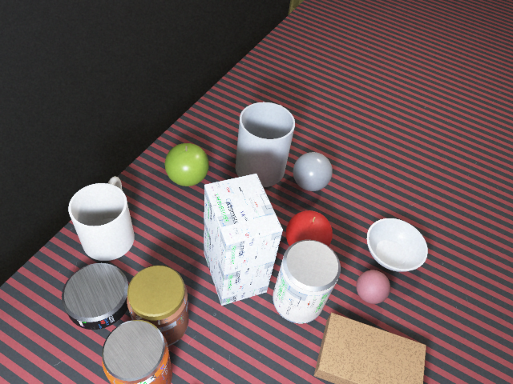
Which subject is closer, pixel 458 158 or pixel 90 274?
pixel 90 274

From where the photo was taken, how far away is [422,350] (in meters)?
0.584

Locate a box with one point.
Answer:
[240,237]

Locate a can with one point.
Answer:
(305, 281)

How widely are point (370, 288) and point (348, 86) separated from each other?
50.5 cm

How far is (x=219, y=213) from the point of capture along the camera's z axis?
52.2cm

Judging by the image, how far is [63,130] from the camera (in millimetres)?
916

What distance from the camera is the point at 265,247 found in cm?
53.7

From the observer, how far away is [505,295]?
0.682 metres

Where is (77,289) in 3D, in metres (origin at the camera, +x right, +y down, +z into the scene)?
(-0.236, 0.128, 0.586)

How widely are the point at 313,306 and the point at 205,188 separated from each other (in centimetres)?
20.6

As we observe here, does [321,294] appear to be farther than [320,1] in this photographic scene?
No

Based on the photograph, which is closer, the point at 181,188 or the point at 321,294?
the point at 321,294

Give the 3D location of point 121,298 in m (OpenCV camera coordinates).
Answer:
(-0.178, 0.140, 0.584)

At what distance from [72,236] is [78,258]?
0.138 feet

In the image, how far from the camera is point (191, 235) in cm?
69.5

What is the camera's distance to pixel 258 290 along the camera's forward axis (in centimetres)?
63.2

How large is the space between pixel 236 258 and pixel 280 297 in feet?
0.342

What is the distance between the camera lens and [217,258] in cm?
57.1
